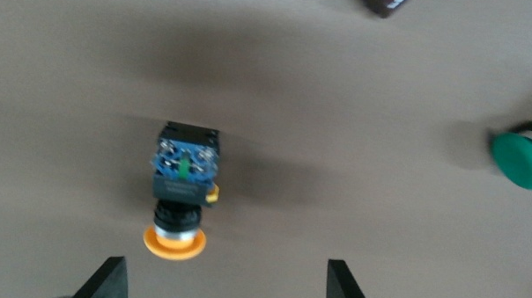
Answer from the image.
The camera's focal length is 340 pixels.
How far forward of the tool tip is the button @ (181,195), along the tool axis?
3.7cm

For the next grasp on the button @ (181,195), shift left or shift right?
left

